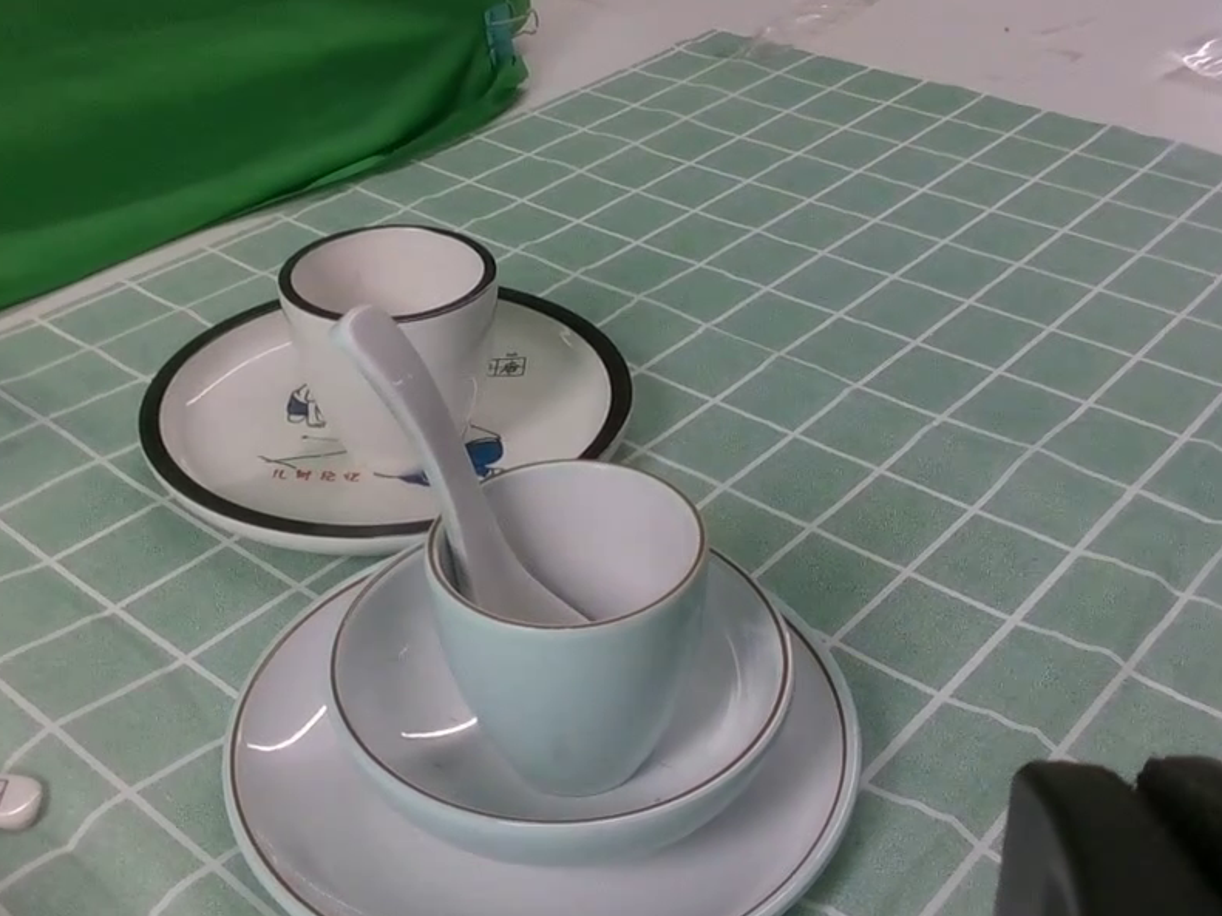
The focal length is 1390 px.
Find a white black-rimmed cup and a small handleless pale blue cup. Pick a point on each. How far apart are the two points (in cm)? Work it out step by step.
White black-rimmed cup: at (403, 268), depth ≈ 51.8 cm
Small handleless pale blue cup: at (567, 689), depth ≈ 34.7 cm
Gap in the image plane ≈ 14.8 cm
Depth gap = 51.8 - 34.7 = 17.1 cm
Total distance = sqrt(gap in the image plane^2 + depth gap^2) = sqrt(14.8^2 + 17.1^2) = 22.6 cm
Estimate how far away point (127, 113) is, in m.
0.669
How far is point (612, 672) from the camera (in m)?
0.345
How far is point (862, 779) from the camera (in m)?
0.411
